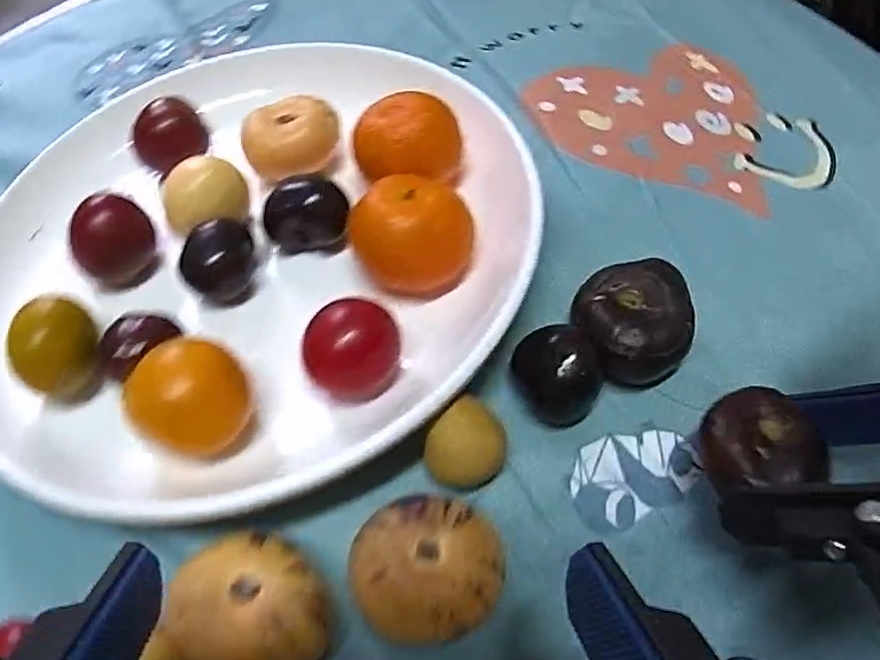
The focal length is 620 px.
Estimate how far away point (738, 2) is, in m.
0.323
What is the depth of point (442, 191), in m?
0.207
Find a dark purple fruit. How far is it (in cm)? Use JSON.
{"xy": [553, 360], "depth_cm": 18.6}
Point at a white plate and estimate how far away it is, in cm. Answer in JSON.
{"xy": [79, 459], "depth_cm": 20.2}
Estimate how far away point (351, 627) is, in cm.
17.0
